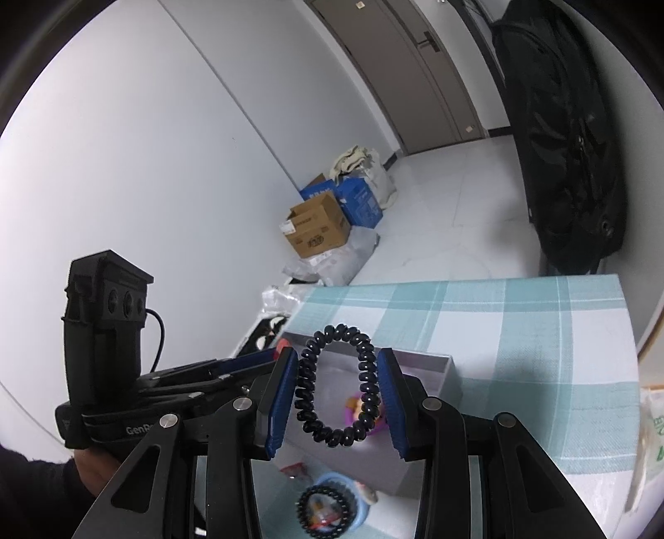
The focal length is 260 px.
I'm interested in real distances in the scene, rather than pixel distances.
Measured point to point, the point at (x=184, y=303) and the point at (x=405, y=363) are 100.0 cm apart.
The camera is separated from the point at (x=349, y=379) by 25.6 cm.
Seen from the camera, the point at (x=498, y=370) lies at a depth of 17.9 cm.
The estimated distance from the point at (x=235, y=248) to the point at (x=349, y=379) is 99.9 cm.
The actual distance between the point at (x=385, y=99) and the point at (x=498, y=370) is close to 250.5 cm.
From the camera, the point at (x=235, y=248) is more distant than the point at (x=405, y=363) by 89.9 cm.
